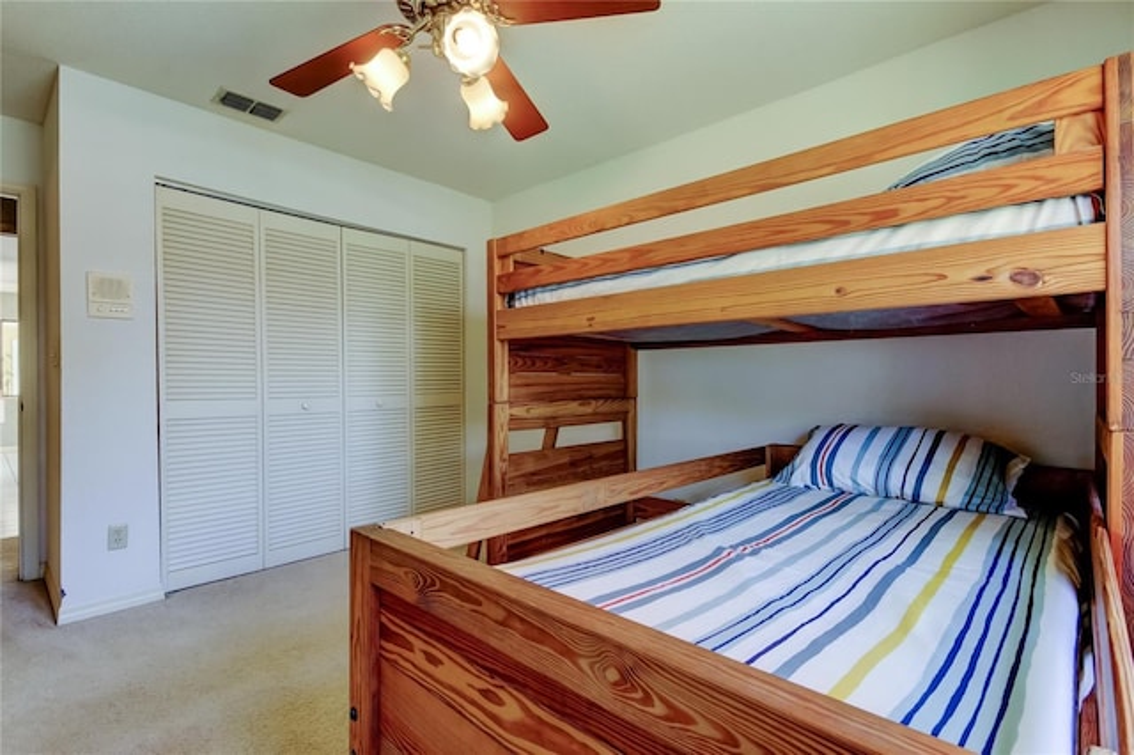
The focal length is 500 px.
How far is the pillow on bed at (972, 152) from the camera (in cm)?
106.2
